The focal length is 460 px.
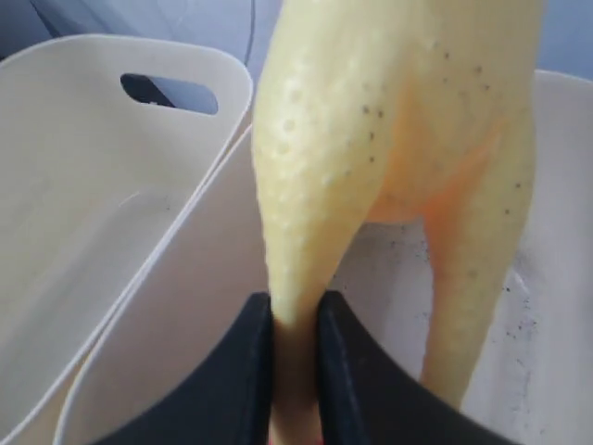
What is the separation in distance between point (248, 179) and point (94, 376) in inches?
4.36

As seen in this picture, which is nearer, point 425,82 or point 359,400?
point 359,400

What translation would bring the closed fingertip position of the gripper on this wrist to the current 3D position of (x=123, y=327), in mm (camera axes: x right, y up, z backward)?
(-60, -12, -42)

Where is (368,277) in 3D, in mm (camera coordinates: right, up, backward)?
(51, -52, -318)

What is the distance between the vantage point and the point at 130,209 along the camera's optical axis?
389 mm

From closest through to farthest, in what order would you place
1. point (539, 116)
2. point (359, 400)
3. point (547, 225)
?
point (359, 400) → point (539, 116) → point (547, 225)

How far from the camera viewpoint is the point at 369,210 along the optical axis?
0.108m

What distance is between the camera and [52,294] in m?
0.342

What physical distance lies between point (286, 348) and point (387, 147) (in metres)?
0.051

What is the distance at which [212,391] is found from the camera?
7.3 cm

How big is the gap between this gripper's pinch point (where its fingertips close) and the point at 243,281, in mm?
117

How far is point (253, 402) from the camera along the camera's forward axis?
0.235 ft

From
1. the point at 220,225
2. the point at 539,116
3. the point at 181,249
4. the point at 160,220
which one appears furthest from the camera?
the point at 160,220

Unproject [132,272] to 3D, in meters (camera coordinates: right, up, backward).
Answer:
(-0.122, -0.052, -0.346)

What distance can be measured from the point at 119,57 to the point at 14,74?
0.066 metres

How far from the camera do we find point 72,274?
35.2cm

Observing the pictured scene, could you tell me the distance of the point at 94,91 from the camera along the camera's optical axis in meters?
0.330

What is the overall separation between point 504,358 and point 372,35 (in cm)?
24.4

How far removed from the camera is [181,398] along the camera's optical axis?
7.1cm

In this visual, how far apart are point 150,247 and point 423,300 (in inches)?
8.23

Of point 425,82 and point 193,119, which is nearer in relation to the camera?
point 425,82

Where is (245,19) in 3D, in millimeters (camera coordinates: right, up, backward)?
(-50, 185, -462)

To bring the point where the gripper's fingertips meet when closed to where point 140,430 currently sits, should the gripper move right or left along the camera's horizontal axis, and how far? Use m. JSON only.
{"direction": "left", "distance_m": 0.020}

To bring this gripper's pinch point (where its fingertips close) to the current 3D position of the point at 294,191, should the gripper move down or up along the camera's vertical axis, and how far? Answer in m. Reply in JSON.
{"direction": "up", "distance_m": 0.034}

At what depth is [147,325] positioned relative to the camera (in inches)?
6.79

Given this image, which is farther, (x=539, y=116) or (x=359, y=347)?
(x=539, y=116)

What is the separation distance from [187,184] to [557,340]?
287 millimetres
